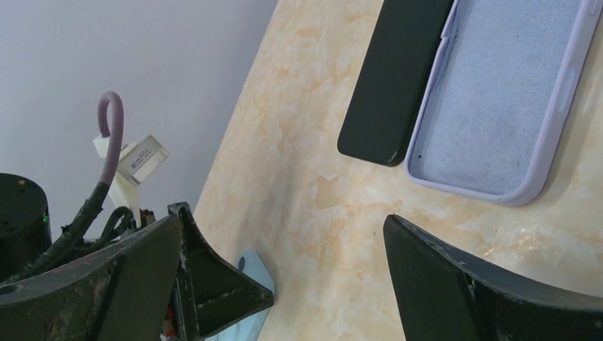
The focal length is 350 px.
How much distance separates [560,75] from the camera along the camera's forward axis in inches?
5.84

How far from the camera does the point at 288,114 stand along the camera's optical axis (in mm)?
391

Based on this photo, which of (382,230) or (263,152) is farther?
(263,152)

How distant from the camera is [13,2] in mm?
455

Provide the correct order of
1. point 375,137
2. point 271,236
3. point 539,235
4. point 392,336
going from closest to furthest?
point 539,235 → point 392,336 → point 375,137 → point 271,236

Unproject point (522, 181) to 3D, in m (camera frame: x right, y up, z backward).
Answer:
(0.099, -0.005, -0.159)

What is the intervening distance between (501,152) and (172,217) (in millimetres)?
153

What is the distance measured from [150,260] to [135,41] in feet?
1.688

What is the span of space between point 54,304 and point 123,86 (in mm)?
552

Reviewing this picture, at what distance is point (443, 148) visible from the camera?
0.658ft

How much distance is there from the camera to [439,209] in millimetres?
196

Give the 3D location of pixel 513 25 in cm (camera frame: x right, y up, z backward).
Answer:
(11.0, 7.5, -18.4)

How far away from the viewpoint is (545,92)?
0.527ft

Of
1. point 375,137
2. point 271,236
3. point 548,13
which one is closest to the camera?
point 548,13

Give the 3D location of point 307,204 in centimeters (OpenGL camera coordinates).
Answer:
(0.5, -3.0, -30.9)

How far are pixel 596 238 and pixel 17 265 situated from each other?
0.279m

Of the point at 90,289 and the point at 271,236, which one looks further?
the point at 271,236

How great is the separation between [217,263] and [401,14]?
23.1 centimetres

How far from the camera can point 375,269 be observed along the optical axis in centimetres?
22.2

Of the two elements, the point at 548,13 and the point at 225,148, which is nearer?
the point at 548,13

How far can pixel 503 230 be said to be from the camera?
16.4 centimetres

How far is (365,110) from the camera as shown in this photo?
0.263 metres

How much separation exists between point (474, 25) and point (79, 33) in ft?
1.719
